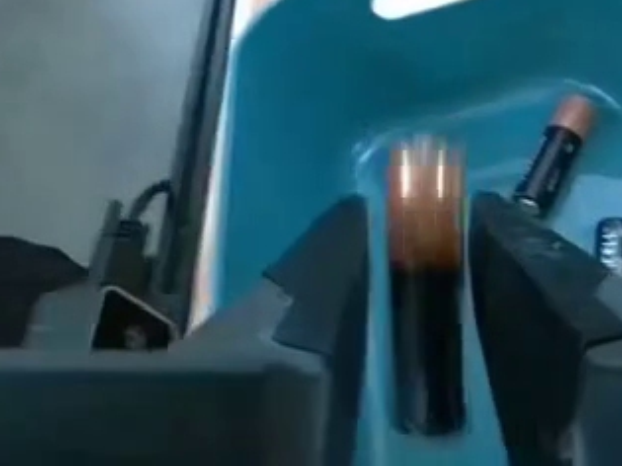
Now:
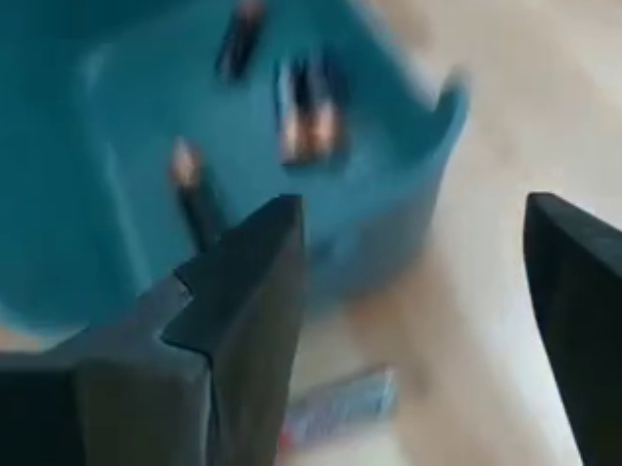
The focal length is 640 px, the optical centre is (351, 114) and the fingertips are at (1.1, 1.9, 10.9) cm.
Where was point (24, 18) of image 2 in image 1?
[302, 90]
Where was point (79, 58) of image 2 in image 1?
[357, 135]
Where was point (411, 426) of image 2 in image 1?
out of view
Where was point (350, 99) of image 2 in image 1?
out of view
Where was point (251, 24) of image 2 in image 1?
[569, 148]
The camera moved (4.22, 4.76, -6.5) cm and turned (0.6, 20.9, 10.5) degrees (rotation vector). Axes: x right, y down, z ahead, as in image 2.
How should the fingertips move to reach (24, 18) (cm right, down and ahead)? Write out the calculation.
Match in image 1: (302, 90)
Lens distortion: small
With the camera's turn undone = (302, 90) rotated by (-0.6, -20.9, -10.5) degrees = (47, 128)
Disparity in y = 128 - 18 = 110 px
Pixels from centre = 128 - 114 = 14 px
Depth = (focal length * move down - pixels from centre * move ahead) / disparity = (640 * 4.76 - 14 * (-6.5)) / 110 = (3046.4 - (-91)) / 110 = 3137.4 / 110 = 28.5 cm
Right of the camera = (x - centre x) * depth / focal length = (24 - 351) * 28.5 / 640 = -14.6 cm
Down from the camera = (y - centre y) * depth / focal length = (18 - 114) * 28.5 / 640 = -4.3 cm
From the fingertips = (right, down, depth) - fingertips = (-14.6, -4.3, 28.5) - (1.1, 1.9, 10.9) = (-15.7, -6.2, 17.6) cm
Between the fingers? no
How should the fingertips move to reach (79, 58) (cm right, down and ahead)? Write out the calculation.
Match in image 1: (357, 135)
Lens distortion: small
With the camera's turn undone = (357, 135) rotated by (-0.6, -20.9, -10.5) degrees = (120, 164)
Disparity in y = 164 - 58 = 106 px
Pixels from centre = 164 - 114 = 50 px
Depth = (focal length * move down - pixels from centre * move ahead) / disparity = (640 * 4.76 - 50 * (-6.5)) / 106 = (3046.4 - (-325)) / 106 = 3371.4 / 106 = 31.8 cm
Right of the camera = (x - centre x) * depth / focal length = (79 - 351) * 31.8 / 640 = -13.5 cm
Down from the camera = (y - centre y) * depth / focal length = (58 - 114) * 31.8 / 640 = -2.8 cm
From the fingertips = (right, down, depth) - fingertips = (-13.5, -2.8, 31.8) - (1.1, 1.9, 10.9) = (-14.6, -4.7, 20.9) cm
Between the fingers? no
